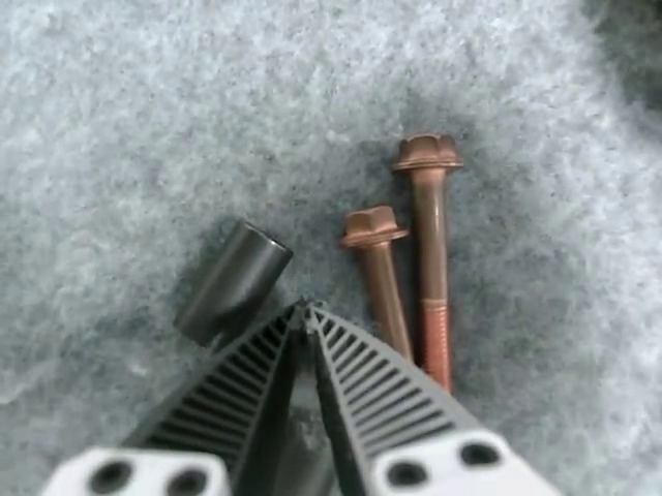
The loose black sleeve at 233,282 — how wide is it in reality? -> ~1.7 cm
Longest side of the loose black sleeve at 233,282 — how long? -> ~3.3 cm
